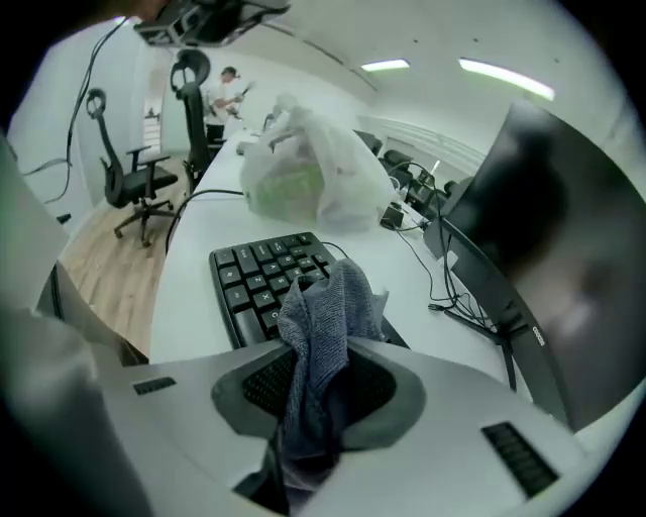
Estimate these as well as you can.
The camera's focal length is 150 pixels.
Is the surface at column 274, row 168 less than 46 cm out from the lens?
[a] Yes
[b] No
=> [a] Yes
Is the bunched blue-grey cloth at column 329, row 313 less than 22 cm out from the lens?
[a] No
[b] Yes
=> [b] Yes
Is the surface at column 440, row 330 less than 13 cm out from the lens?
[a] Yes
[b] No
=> [b] No
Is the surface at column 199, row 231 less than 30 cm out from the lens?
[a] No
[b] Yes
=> [b] Yes
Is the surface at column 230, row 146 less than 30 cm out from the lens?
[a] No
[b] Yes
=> [a] No
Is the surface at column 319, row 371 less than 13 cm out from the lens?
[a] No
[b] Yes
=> [b] Yes
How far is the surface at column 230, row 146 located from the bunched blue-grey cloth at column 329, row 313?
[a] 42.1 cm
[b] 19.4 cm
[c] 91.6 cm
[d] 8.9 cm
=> [c] 91.6 cm
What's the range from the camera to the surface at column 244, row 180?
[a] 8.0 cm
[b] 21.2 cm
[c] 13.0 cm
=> [b] 21.2 cm
